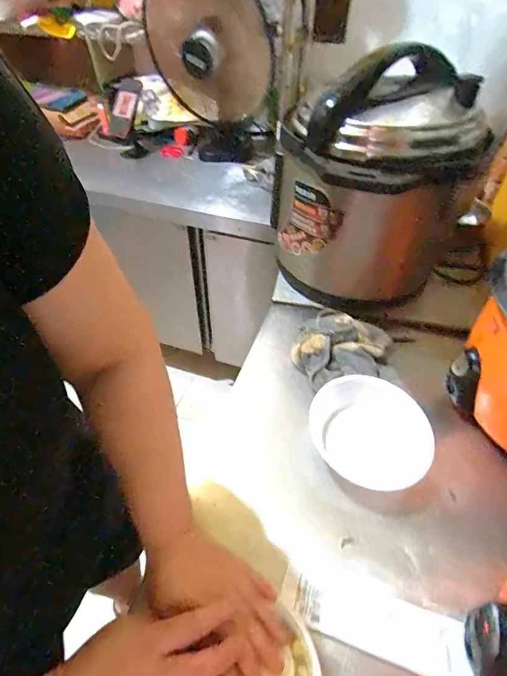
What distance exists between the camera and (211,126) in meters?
1.16

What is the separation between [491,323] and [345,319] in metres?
0.23

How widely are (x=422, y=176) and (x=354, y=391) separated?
12.52 inches

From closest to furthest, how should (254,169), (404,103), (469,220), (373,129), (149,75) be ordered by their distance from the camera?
(373,129), (404,103), (469,220), (254,169), (149,75)

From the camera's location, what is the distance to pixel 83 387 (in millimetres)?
328

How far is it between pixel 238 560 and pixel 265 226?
709mm

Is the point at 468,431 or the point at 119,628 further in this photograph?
the point at 468,431

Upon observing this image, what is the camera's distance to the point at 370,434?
52.2 centimetres

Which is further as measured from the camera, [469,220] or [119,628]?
[469,220]

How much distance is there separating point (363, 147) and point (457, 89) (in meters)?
0.19

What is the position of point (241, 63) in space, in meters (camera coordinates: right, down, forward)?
(-0.034, -0.747, 1.004)

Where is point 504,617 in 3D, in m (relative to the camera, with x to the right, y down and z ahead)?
(0.221, 0.247, 0.338)

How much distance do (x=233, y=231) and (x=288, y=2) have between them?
668 millimetres

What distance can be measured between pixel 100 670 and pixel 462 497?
49.1 cm

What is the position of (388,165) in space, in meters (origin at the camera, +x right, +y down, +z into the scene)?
(0.191, -0.243, 0.526)

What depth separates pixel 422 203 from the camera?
52.8 cm

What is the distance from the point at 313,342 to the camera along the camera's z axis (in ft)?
2.08

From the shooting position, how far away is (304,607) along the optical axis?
41.8cm

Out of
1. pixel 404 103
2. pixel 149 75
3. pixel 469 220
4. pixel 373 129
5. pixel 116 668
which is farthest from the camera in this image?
pixel 149 75

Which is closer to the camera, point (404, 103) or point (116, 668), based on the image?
point (116, 668)

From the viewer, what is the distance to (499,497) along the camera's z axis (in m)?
0.53

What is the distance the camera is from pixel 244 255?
1.01 m

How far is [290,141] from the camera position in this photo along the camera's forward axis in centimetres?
60.2
